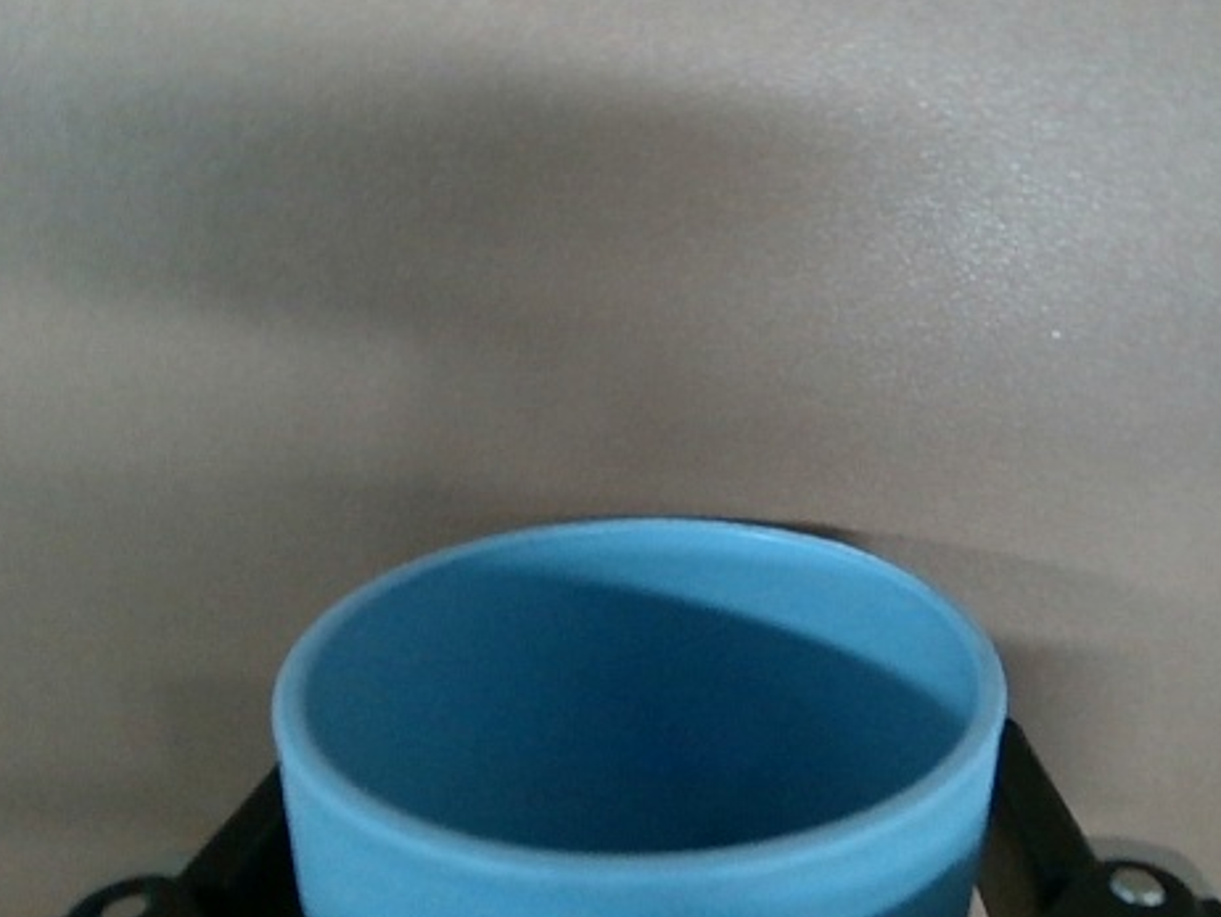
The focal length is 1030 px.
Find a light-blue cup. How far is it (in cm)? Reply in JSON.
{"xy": [630, 759], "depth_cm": 15.2}
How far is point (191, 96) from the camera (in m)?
0.137
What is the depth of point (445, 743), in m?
0.138
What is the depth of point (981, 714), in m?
0.114
